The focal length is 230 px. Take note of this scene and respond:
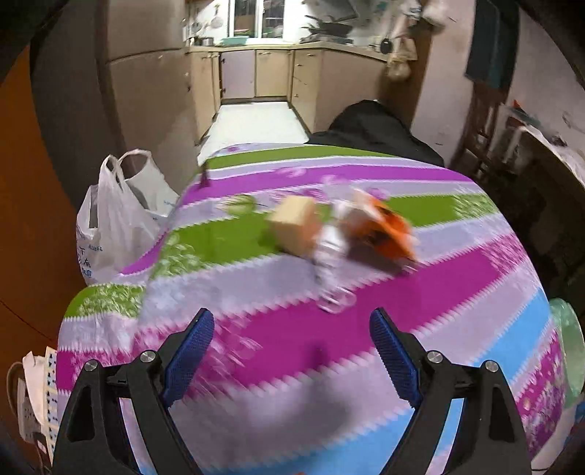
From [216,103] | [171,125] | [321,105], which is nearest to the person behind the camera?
[171,125]

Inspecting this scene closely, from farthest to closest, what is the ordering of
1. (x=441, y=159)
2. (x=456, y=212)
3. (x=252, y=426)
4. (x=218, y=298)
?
(x=441, y=159) > (x=456, y=212) > (x=218, y=298) > (x=252, y=426)

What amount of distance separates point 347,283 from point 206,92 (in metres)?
1.926

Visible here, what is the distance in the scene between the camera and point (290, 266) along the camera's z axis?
20.7 centimetres

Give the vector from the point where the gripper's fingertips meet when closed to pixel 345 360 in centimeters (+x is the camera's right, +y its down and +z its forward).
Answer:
(4.1, 5.1, 2.3)

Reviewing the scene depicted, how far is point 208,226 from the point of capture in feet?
0.767

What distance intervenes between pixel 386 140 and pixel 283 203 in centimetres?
105.7

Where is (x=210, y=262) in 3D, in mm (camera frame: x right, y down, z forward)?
(-77, 13, 204)

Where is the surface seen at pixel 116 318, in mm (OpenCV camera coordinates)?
(-210, 84, 200)

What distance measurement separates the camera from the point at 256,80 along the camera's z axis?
217.2cm

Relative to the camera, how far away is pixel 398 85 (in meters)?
1.060

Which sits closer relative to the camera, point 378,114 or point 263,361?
point 263,361

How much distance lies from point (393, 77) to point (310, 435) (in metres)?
1.606

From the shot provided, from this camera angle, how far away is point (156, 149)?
2.074 ft

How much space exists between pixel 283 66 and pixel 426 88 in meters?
1.914

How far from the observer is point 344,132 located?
115.5 cm

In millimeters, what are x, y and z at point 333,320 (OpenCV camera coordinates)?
(34, 58, 175)

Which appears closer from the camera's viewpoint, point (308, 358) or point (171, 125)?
point (308, 358)

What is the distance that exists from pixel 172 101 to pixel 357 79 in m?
1.157

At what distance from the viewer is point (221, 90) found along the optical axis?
219.3 centimetres

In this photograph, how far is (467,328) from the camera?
168 millimetres

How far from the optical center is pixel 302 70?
1.488 metres

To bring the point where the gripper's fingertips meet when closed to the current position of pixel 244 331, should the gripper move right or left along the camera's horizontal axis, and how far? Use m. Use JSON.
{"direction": "left", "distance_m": 0.037}

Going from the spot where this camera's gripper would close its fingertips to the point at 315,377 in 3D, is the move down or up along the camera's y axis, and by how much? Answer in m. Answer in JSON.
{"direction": "down", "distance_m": 0.059}

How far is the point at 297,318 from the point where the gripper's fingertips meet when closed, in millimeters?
49

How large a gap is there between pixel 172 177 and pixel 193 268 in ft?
2.639

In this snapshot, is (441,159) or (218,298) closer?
(218,298)
